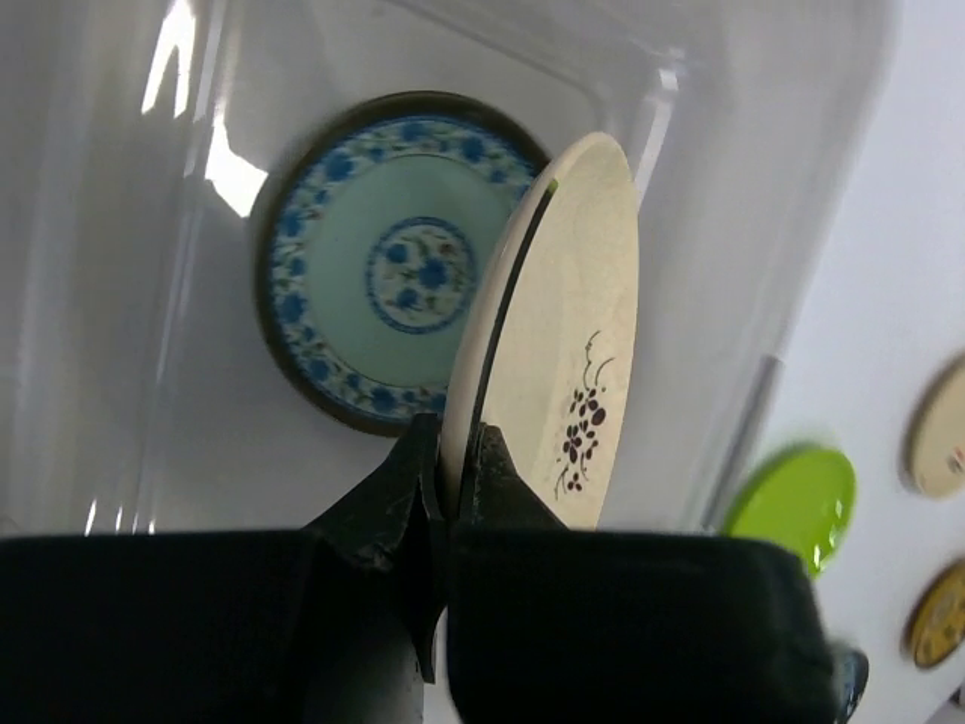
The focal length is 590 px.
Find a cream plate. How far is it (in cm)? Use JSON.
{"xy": [540, 373], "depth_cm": 18.6}
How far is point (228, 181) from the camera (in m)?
0.23
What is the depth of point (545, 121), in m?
0.28
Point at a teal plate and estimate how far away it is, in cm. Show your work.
Position in the image: (386, 222)
Edges: (317, 405), (448, 93)
Span in pixels = sqrt((448 - 317)^2 + (405 - 93)^2) = 338 px
Real span: about 14.4 cm
Distance from the camera = focal length * real span / span in pixels = 590 * 14.4 / 338 = 25.1 cm
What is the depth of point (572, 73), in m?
0.28
